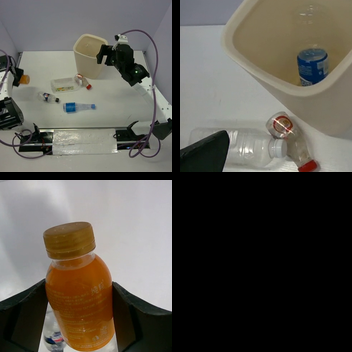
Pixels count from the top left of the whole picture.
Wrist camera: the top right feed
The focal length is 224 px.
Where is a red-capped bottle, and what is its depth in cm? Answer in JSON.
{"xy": [295, 144], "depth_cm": 48.3}
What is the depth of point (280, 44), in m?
0.424
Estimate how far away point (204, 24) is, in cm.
75.2
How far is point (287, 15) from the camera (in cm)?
39.7
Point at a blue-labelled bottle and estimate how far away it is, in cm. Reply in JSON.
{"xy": [312, 67], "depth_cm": 40.0}
